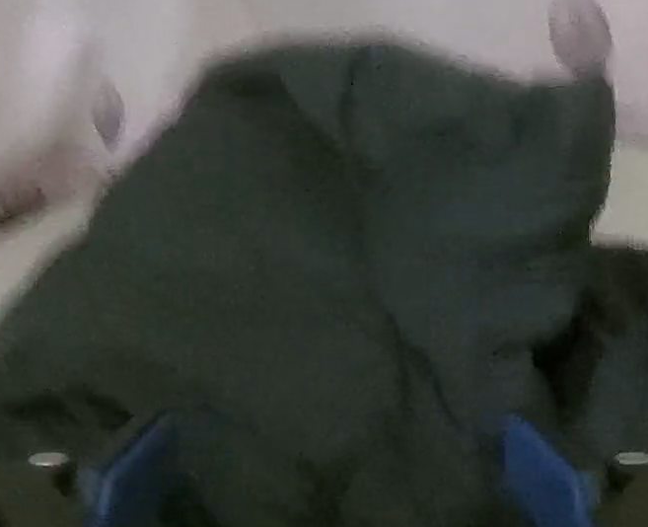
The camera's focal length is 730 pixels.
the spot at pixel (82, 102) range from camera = 84.3 centimeters.
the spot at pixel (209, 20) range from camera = 72.8 centimeters.
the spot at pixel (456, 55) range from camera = 62.5 centimeters.
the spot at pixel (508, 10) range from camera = 58.9 centimeters.
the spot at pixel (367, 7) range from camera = 62.9 centimeters.
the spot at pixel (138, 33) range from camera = 76.9 centimeters.
